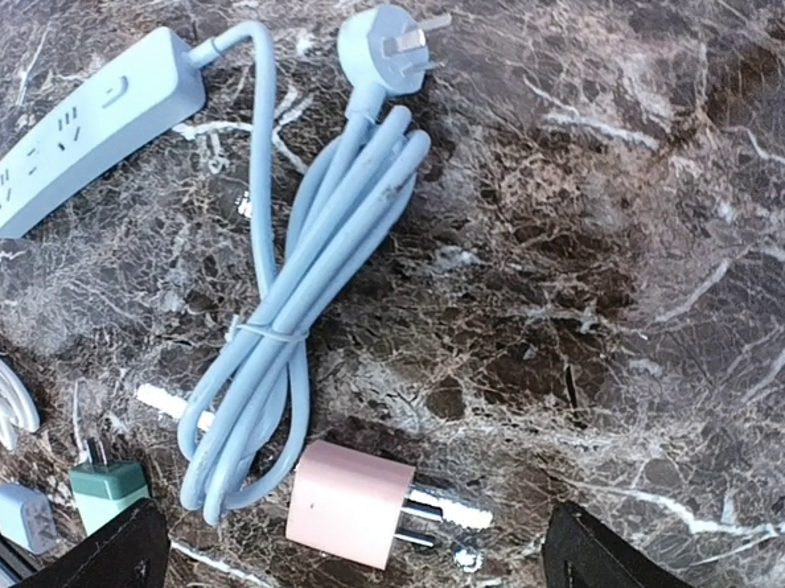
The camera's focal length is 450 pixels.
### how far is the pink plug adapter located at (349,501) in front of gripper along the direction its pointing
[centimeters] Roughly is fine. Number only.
5

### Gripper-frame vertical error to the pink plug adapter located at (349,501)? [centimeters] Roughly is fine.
down 4

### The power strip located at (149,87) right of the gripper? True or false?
False

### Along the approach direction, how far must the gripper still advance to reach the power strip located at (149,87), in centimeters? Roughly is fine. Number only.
14

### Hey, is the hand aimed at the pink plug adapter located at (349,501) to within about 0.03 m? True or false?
False

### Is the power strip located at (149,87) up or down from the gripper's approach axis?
up

